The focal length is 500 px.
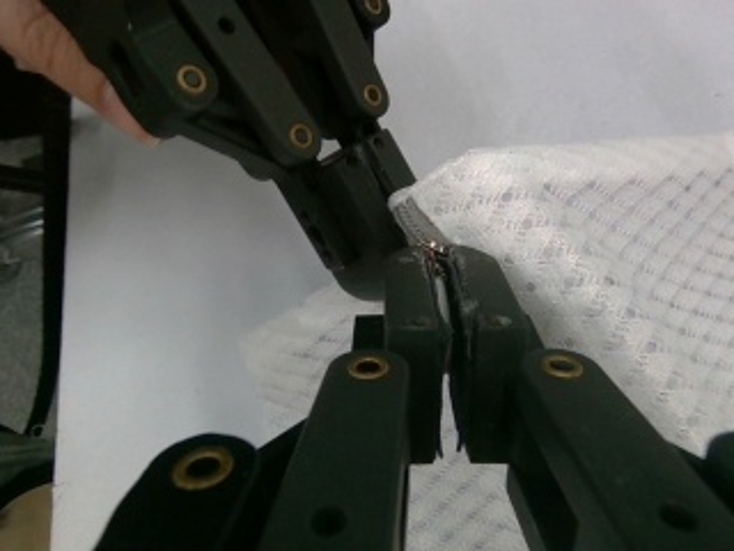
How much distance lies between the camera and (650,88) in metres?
0.178

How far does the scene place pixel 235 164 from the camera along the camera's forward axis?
0.692ft

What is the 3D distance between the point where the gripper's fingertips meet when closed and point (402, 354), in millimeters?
38

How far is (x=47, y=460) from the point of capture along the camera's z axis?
0.352 m

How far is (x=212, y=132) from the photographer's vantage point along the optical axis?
0.104 meters

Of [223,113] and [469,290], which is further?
[223,113]

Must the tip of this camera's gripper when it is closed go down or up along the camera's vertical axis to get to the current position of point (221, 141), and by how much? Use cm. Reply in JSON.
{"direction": "up", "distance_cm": 3.5}

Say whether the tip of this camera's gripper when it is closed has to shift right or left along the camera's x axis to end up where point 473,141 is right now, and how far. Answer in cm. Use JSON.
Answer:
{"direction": "right", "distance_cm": 2.3}

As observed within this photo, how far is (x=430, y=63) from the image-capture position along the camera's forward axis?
8.35 inches

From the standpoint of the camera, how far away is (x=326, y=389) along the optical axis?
0.067 m

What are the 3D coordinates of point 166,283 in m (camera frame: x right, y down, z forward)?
(-0.074, 0.003, 0.192)

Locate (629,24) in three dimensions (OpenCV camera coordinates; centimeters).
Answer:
(10.8, -10.3, 19.5)

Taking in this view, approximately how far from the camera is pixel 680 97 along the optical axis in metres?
0.172

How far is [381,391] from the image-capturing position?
6.6 cm

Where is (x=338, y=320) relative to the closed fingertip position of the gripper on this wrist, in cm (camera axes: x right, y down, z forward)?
(-2.7, 0.8, 5.3)

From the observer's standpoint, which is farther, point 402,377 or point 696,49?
point 696,49

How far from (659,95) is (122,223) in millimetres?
216

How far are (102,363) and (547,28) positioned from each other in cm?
21.8

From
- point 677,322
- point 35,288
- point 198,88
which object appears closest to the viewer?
point 198,88

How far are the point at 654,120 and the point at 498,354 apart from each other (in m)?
0.145

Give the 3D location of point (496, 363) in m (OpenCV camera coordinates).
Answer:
(0.020, 0.013, 0.074)

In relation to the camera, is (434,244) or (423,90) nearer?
(434,244)

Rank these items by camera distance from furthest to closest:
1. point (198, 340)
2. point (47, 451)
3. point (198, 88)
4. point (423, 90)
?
1. point (47, 451)
2. point (423, 90)
3. point (198, 340)
4. point (198, 88)

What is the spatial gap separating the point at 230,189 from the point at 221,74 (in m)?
0.107

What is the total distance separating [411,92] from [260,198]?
76mm

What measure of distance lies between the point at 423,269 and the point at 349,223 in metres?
0.034

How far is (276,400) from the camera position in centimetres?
15.5
